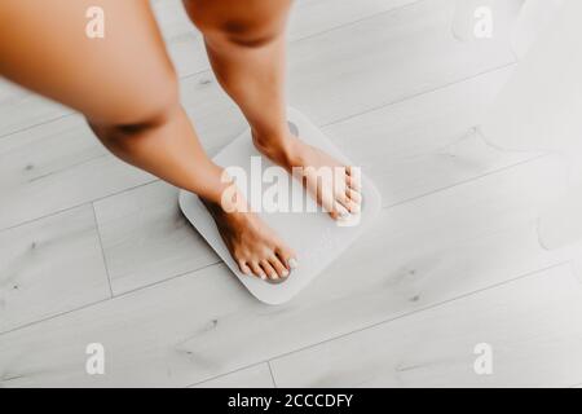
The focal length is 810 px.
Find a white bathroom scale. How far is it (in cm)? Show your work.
Position in the image: (283, 217)
Edges: (214, 158), (338, 256)
Span in the image = √((338 − 214)² + (256 − 158)²) = 158 px
True span ≈ 27.0 cm
Depth = focal length × true span ÷ span in the image = 810 × 27.0 ÷ 158 = 138.4 cm
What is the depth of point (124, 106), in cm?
92.8
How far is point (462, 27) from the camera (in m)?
1.459
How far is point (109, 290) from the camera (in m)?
1.390
